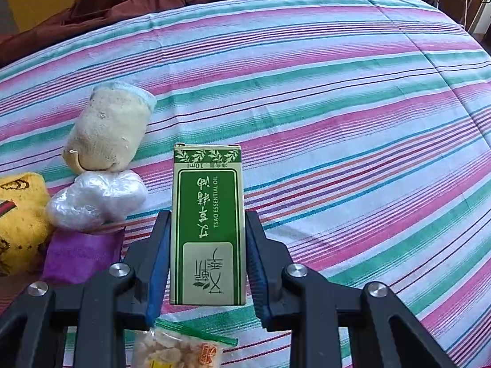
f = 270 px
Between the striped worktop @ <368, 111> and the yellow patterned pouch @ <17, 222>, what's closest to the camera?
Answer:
Out of the striped worktop @ <368, 111> and the yellow patterned pouch @ <17, 222>, closest to the camera is the yellow patterned pouch.
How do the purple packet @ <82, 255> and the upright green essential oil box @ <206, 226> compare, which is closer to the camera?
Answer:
In this photo, of the purple packet @ <82, 255> and the upright green essential oil box @ <206, 226>, the one closer to the camera is the upright green essential oil box.
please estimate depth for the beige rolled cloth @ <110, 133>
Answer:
The depth of the beige rolled cloth @ <110, 133> is 180 mm.
